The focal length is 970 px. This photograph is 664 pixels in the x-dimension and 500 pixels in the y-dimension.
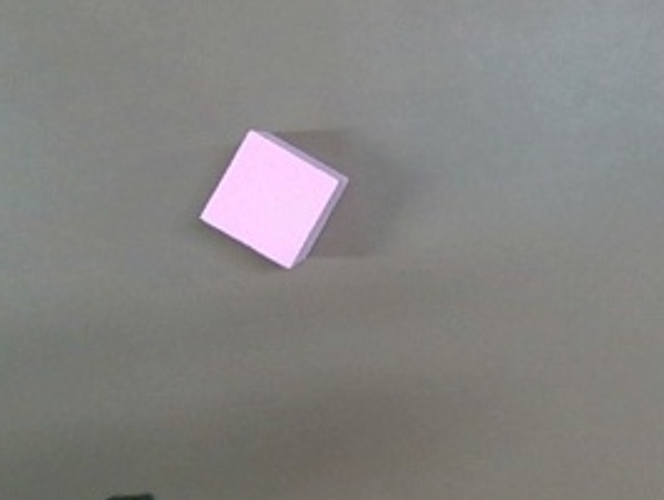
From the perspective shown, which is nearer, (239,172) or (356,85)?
(239,172)

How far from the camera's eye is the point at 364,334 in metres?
0.64

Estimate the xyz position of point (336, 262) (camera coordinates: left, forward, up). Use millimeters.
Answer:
(-5, 633, -7)

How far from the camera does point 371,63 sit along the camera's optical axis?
2.029 feet

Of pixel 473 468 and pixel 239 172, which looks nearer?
pixel 239 172

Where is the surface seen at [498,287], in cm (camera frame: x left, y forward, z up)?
(-10.8, 62.0, -2.4)

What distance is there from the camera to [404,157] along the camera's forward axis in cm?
62.1

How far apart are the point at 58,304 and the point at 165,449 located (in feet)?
0.38

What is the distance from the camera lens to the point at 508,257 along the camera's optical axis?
2.024 ft

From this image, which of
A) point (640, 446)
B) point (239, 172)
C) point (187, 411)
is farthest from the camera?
point (187, 411)

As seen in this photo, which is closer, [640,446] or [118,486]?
[640,446]

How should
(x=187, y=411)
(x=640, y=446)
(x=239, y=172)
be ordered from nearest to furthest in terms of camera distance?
(x=239, y=172), (x=640, y=446), (x=187, y=411)

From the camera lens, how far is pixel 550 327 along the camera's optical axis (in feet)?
2.02

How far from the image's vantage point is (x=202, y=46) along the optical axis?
2.078 feet

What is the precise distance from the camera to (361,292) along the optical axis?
0.63m

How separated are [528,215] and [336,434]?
0.614ft

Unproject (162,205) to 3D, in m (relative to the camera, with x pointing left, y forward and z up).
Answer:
(0.106, 0.647, 0.030)

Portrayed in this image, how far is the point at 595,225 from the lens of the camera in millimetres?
607

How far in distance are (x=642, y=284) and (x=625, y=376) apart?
0.06 m

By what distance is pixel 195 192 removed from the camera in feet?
2.11

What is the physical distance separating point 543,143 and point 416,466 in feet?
0.74

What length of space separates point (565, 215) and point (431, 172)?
91mm

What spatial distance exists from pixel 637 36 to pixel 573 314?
0.609 ft
